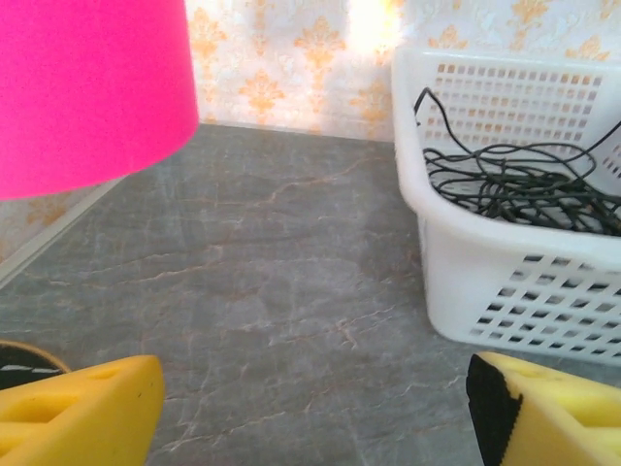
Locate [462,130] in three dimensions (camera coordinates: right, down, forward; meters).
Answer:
(0.175, -0.115, 0.424)

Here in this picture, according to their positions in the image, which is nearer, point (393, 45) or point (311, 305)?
point (311, 305)

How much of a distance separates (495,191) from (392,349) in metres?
0.212

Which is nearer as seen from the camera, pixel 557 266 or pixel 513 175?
pixel 557 266

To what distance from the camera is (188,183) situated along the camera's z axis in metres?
0.362

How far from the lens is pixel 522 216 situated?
1.004 ft

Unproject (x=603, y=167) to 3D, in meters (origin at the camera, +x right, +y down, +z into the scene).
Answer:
(0.300, -0.067, 0.382)

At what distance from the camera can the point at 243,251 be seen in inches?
11.14

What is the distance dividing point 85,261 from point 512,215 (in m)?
0.328

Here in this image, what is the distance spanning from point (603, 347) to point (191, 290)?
23.4 centimetres

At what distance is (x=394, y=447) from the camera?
0.174 meters

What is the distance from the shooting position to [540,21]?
391 mm

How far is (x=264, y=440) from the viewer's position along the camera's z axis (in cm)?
17.4

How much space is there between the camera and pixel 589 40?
1.290 feet

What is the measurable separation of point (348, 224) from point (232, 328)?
0.448 feet

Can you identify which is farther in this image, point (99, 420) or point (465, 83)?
point (465, 83)

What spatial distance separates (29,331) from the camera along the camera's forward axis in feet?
0.713

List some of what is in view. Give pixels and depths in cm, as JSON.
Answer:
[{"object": "white basket", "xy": [486, 263], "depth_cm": 16.0}]
